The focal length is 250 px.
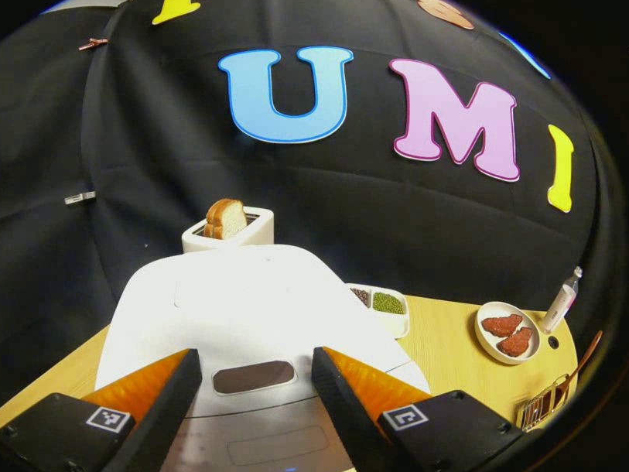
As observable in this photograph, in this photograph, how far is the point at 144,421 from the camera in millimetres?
50

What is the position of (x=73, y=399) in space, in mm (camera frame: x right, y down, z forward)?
(-88, 74, 39)

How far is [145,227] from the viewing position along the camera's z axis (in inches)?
25.93

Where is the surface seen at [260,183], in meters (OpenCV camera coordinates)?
(-0.127, -0.147, 0.583)

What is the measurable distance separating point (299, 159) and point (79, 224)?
730 millimetres

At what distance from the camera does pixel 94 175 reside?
1.800 ft

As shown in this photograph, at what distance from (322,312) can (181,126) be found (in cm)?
64.2

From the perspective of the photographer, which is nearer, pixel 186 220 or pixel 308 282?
pixel 308 282

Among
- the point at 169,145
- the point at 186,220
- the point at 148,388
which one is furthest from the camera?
the point at 186,220

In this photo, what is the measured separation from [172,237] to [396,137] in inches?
27.72

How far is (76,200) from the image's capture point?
502mm

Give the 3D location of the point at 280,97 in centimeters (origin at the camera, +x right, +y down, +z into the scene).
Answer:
(-5.4, -36.9, 49.3)

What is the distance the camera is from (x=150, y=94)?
1.623 ft

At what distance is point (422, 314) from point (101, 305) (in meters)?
1.02

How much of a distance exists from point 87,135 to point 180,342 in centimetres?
85.6

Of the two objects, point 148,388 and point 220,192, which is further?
point 220,192

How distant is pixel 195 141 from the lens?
559 millimetres

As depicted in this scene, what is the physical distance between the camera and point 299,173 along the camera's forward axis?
562 millimetres

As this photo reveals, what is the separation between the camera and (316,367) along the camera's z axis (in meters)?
0.14

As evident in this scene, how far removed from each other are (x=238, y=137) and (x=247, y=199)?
18.2 cm

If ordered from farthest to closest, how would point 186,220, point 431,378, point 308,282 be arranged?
point 186,220 > point 431,378 > point 308,282

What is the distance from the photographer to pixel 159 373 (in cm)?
9.2

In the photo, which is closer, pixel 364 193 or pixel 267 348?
pixel 267 348
